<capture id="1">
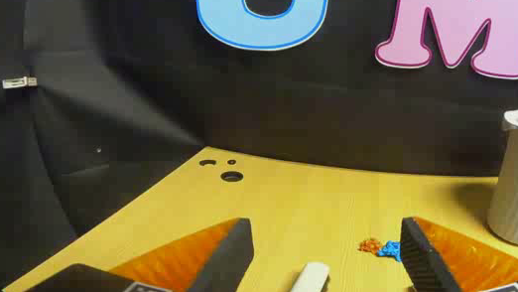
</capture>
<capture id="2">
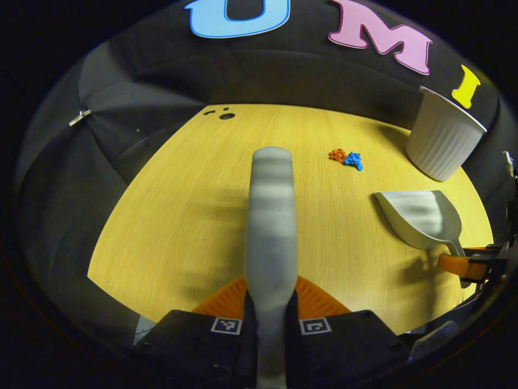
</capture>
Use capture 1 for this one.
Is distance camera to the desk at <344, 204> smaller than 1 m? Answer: yep
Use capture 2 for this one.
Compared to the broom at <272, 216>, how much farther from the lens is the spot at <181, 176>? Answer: 0.224 m
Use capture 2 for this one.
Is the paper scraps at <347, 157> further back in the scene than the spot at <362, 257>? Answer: yep
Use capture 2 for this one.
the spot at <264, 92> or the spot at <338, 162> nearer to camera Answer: the spot at <338, 162>
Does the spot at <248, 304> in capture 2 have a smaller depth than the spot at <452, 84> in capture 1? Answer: yep
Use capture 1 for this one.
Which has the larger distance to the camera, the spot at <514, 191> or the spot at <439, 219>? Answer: the spot at <439, 219>
